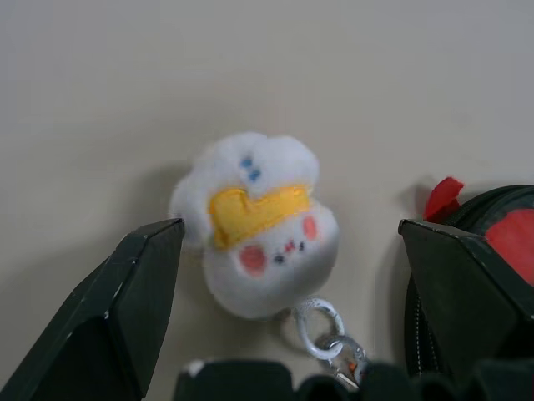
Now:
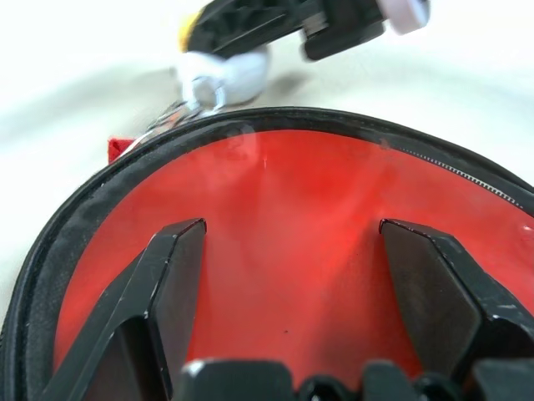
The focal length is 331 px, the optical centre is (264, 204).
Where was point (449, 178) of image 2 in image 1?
out of view
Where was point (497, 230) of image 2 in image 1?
out of view
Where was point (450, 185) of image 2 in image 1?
out of view
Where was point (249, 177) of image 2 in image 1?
out of view
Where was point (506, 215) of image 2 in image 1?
out of view
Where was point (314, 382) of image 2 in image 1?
on the gripper
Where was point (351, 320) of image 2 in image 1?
out of view
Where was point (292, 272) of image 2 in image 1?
out of view
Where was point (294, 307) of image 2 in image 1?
out of view
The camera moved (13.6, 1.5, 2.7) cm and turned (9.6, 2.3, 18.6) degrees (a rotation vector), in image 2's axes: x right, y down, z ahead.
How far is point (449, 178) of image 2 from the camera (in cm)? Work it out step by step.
Match in image 1: out of view, so can't triangulate
Depth ~ 12.3 cm
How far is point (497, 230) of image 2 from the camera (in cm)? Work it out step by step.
Match in image 1: out of view, so can't triangulate
Depth ~ 10.8 cm
